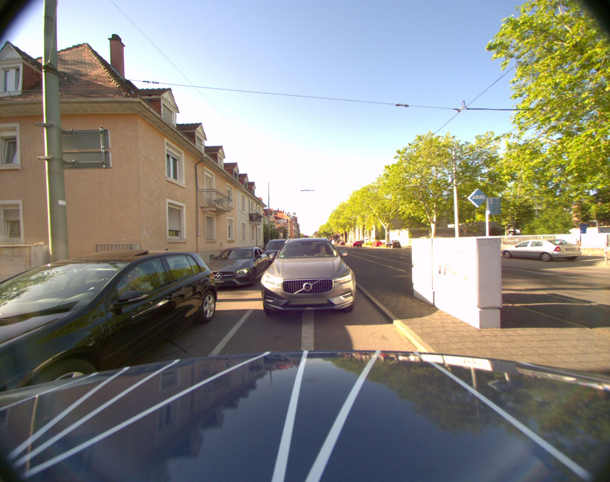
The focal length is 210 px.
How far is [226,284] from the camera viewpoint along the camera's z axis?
23.0 feet

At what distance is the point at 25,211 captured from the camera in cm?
924

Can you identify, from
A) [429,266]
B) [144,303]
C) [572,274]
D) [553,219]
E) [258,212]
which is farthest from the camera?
[258,212]

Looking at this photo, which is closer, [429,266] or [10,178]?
[429,266]

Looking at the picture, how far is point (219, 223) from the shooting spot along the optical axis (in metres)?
17.6

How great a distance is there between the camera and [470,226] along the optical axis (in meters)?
41.2

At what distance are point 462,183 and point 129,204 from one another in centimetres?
3269

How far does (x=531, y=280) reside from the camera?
24.4 feet

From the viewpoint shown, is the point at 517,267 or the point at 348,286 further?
the point at 517,267

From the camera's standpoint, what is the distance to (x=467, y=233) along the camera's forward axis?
43.4 m

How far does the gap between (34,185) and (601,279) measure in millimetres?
22320

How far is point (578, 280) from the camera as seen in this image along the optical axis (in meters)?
7.24

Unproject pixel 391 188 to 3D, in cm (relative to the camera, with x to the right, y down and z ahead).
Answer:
(1070, -694, 2693)

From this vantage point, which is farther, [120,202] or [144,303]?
[120,202]

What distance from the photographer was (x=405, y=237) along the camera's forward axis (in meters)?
45.2

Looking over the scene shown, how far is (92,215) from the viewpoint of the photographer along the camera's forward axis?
9.24m

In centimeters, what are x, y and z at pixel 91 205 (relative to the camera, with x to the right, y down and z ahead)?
(-922, -162, 922)

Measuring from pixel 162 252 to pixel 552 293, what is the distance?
1460 centimetres

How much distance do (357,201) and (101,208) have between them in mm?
44768

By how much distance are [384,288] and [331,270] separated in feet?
10.5

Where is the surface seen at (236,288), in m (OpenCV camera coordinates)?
(-2.30, 1.50, 7.06)

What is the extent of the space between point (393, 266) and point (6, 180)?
18.5 m

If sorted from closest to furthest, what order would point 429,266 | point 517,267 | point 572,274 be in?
point 429,266 < point 572,274 < point 517,267
